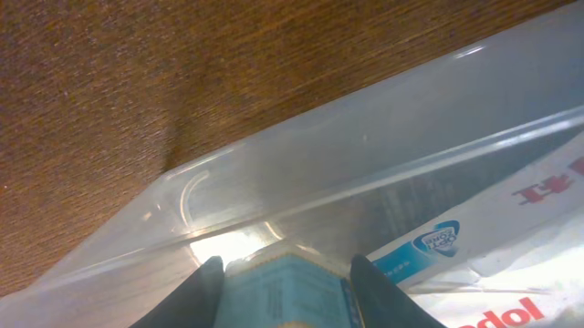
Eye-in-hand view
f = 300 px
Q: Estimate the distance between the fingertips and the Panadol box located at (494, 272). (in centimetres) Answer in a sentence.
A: The distance separating the Panadol box located at (494, 272) from the fingertips is 6.0 cm.
